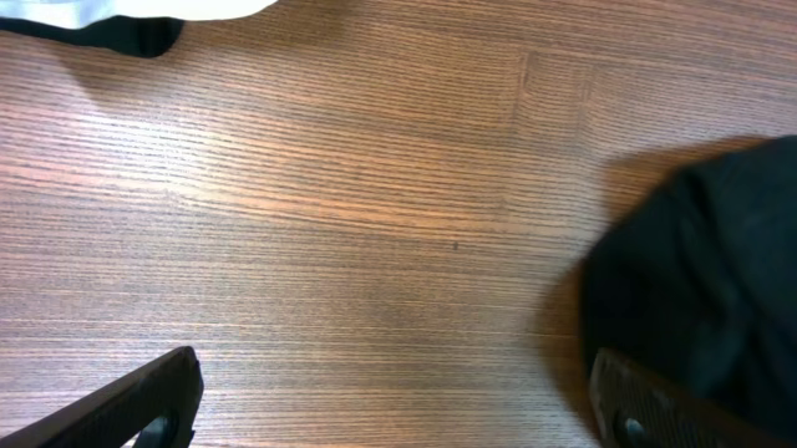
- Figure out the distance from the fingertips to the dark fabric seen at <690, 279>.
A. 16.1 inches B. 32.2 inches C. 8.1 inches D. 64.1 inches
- C
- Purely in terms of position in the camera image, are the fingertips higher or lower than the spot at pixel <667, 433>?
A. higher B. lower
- A
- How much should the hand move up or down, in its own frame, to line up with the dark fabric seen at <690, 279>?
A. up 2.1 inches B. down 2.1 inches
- B
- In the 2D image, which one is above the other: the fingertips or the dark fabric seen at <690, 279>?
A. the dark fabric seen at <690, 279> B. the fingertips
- A
